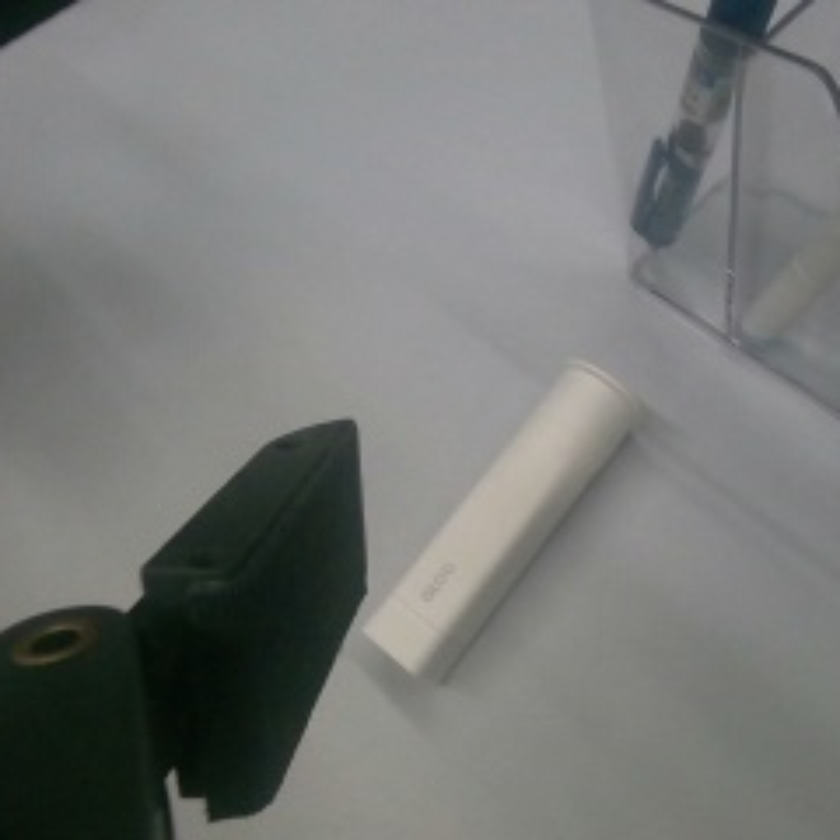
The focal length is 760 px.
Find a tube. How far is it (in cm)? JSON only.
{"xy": [498, 519], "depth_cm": 19.0}
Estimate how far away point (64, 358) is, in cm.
27.4
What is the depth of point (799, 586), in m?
0.191
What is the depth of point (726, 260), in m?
0.197
